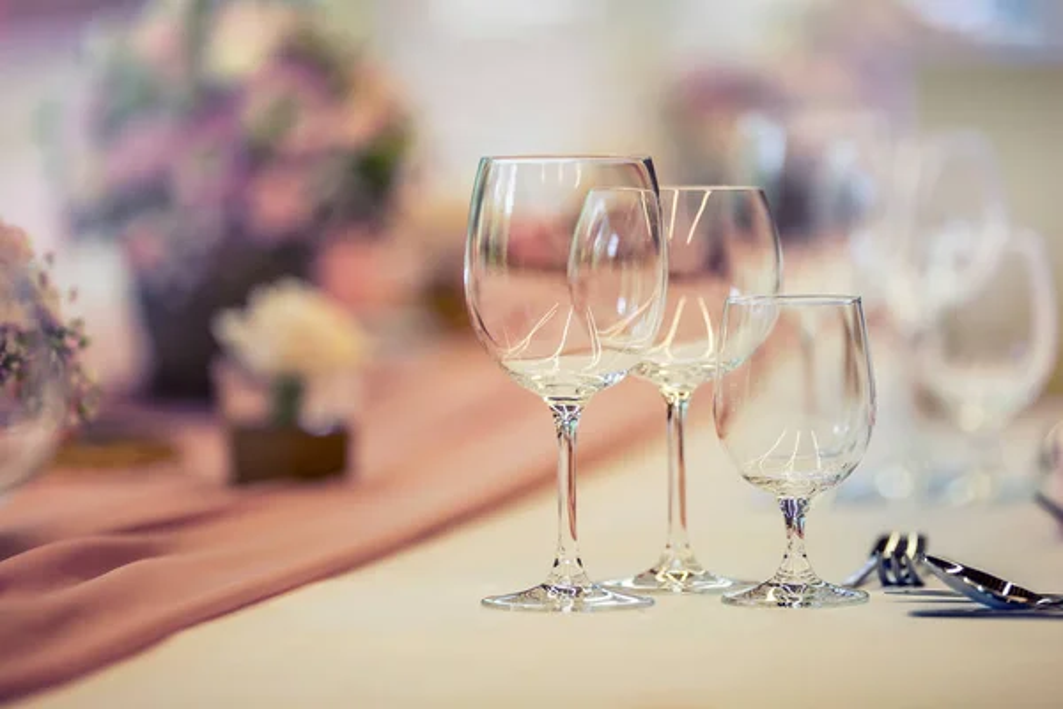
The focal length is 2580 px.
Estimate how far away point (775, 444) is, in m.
1.292
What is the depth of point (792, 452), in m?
1.292
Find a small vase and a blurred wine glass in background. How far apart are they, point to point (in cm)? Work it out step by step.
Small vase: at (291, 433), depth ≈ 168.4 cm
Blurred wine glass in background: at (991, 366), depth ≈ 168.9 cm
Difference across the image ≈ 46.0 cm
Depth difference = 168.9 - 168.4 = 0.5 cm
Distance = √(difference across the image² + depth difference²) = √(46.0² + 0.5²) = 46.0 cm
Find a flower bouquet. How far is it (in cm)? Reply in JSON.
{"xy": [289, 383], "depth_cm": 170.7}
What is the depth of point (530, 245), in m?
1.279
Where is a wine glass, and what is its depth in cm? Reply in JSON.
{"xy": [567, 309], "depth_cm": 128.9}
